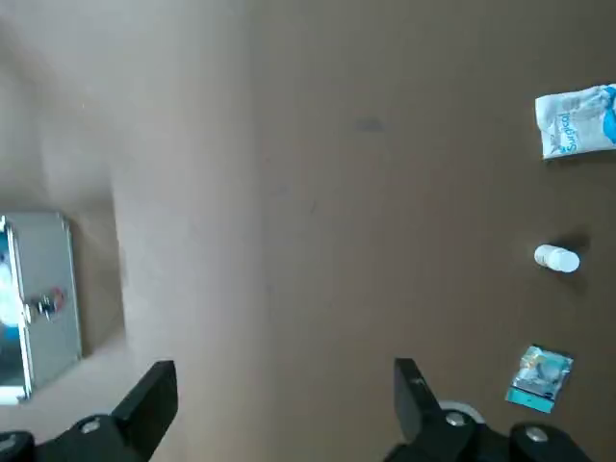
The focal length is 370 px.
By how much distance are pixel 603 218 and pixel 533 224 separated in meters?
0.103

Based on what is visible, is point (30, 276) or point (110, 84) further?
point (110, 84)

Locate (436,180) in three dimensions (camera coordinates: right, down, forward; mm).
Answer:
(192, -79, 562)

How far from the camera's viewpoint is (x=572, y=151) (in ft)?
1.760

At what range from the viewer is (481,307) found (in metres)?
0.584

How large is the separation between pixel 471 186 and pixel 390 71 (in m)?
0.209

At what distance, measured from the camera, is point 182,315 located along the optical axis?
23.82 inches

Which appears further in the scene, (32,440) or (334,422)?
(334,422)

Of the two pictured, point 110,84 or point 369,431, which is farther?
point 369,431

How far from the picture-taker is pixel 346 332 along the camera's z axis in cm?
59.6

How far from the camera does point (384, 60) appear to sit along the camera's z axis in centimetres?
54.2

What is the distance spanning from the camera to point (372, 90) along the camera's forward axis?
1.800 feet

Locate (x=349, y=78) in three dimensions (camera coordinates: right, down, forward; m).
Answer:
(0.060, -0.227, 0.547)

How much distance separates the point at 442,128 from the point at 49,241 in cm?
60.3

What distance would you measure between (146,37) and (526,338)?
74.7 cm

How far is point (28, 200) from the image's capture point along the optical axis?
0.591m

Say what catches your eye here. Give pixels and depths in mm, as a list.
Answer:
- white bottle (556,258): 524 mm

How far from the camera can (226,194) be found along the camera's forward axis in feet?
1.892
